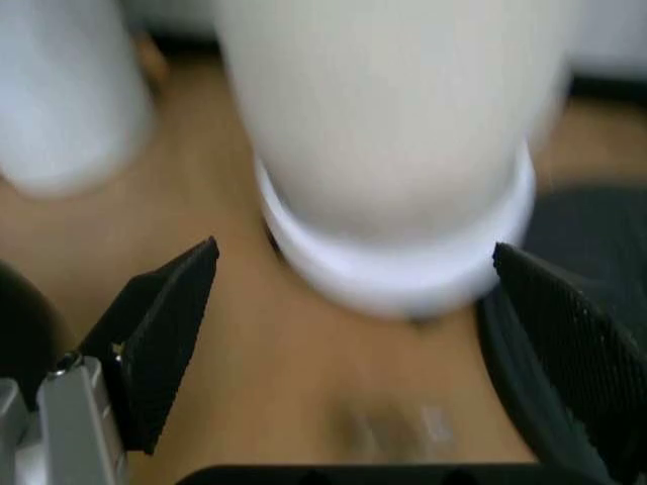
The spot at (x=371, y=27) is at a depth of 230 millimetres.
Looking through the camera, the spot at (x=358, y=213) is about 350 millimetres away.
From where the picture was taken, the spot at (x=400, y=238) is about 372 millimetres away.
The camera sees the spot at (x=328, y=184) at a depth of 334 millimetres.
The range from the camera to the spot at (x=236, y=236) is 572 millimetres.
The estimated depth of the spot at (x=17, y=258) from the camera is 599 millimetres.
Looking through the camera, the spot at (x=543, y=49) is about 257 millimetres away.
